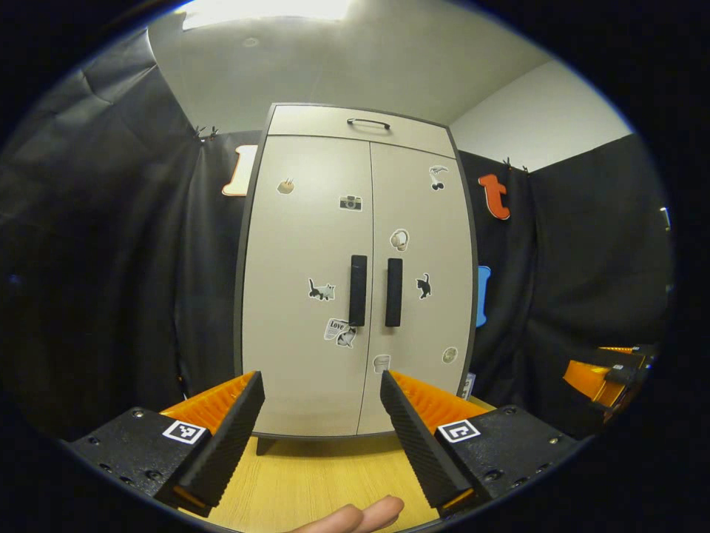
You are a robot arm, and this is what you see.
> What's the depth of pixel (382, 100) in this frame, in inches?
61.3 inches
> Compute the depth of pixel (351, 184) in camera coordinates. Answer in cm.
45.2 centimetres
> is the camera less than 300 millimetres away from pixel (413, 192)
No
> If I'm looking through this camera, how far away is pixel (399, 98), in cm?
151.7 centimetres
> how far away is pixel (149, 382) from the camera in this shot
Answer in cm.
45.8 centimetres
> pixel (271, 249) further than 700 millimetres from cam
No
